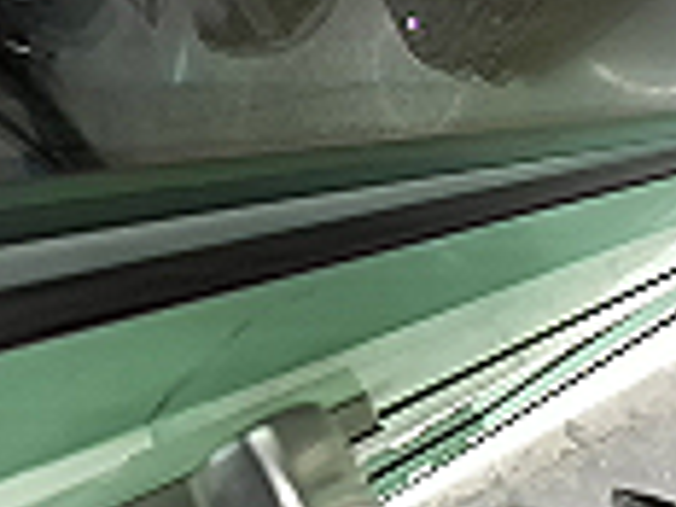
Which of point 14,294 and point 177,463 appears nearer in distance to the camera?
point 14,294

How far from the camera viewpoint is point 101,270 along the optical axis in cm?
11.9

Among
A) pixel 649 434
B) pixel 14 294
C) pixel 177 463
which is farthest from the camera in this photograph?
pixel 649 434

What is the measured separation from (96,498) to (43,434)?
0.154 ft

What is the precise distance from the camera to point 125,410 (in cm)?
12.1

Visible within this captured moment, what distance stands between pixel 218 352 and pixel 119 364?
0.022m

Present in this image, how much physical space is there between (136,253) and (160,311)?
0.018 metres

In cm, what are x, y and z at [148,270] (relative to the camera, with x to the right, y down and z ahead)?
(-4.2, 0.4, 12.1)

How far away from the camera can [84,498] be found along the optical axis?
0.468 ft

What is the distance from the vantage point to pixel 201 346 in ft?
0.405

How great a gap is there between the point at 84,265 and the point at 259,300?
3.9 cm

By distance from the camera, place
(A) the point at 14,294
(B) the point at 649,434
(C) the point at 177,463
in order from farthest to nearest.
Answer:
(B) the point at 649,434, (C) the point at 177,463, (A) the point at 14,294

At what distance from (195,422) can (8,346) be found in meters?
0.053

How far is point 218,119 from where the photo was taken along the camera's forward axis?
0.144 metres

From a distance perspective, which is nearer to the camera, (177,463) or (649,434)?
(177,463)

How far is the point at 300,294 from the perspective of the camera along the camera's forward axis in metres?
0.134

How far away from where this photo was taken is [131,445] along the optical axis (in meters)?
0.131

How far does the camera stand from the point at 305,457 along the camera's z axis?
0.141m

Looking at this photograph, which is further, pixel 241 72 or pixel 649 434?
pixel 649 434

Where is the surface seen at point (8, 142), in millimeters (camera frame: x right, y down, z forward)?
(-73, -25, 122)

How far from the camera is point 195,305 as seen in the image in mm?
118

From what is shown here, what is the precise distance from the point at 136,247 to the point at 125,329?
2.2cm

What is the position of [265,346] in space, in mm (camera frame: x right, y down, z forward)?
(-19, 24, 136)
